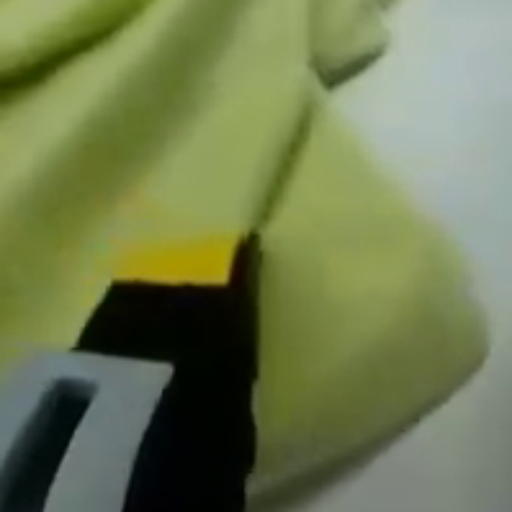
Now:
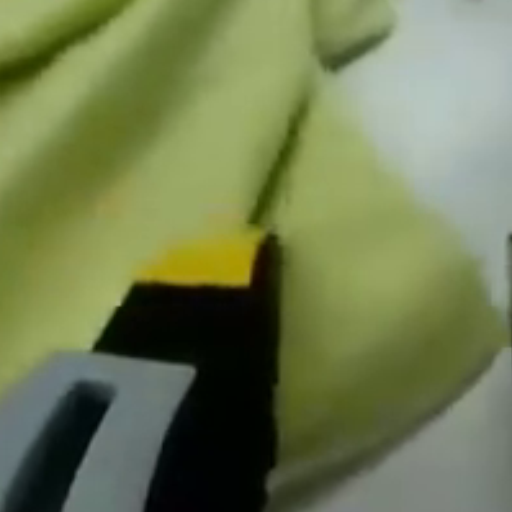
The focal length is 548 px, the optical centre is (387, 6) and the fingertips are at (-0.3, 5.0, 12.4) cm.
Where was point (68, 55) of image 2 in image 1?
[66, 68]
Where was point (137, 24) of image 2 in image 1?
[136, 42]
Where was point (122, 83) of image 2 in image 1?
[119, 102]
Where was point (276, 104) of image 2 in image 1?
[276, 120]
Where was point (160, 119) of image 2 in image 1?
[160, 136]
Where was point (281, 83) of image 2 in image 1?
[281, 99]
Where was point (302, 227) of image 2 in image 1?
[300, 233]
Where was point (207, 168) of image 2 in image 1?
[210, 182]
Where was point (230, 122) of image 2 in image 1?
[231, 138]
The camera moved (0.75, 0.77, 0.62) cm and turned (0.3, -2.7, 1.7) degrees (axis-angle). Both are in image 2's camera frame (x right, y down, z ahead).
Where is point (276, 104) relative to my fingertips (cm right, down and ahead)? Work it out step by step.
In image 1: (276, 120)
Lens distortion: small
With the camera's turn undone = (276, 120) rotated by (-0.3, 2.7, -1.7) degrees = (306, 125)
Disparity in x = 306 - 276 = 30 px
Pixels from centre = 306 - 387 = -81 px
Depth = (focal length * move right - pixels from centre * move ahead) / disparity = (548 * 0.75 - (-81) * 0.62) / 30 = (411 - (-50.22)) / 30 = 461.22 / 30 = 15.4 cm
Right of the camera = (x - centre x) * depth / focal length = (276 - 387) * 15.4 / 548 = -3.1 cm
Down from the camera = (y - centre y) * depth / focal length = (104 - 6) * 15.4 / 548 = 2.8 cm
Offset = (right, down, depth) - fingertips = (-3.1, 2.8, 15.4) - (-0.3, 5.0, 12.4) = (-2.8, -2.2, 3.0) cm
Between the fingers? no
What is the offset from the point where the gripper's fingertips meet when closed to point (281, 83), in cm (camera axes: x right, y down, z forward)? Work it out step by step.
In image 1: (281, 99)
Lens distortion: small
With the camera's turn undone = (281, 99) rotated by (-0.3, 2.7, -1.7) degrees = (310, 104)
Disparity in x = 310 - 281 = 29 px
Pixels from centre = 310 - 387 = -77 px
Depth = (focal length * move right - pixels from centre * move ahead) / disparity = (548 * 0.75 - (-77) * 0.62) / 29 = (411 - (-47.74)) / 29 = 458.74 / 29 = 15.8 cm
Right of the camera = (x - centre x) * depth / focal length = (281 - 387) * 15.8 / 548 = -3.1 cm
Down from the camera = (y - centre y) * depth / focal length = (83 - 6) * 15.8 / 548 = 2.2 cm
Offset = (right, down, depth) - fingertips = (-3.1, 2.2, 15.8) - (-0.3, 5.0, 12.4) = (-2.8, -2.8, 3.4) cm
Between the fingers? no
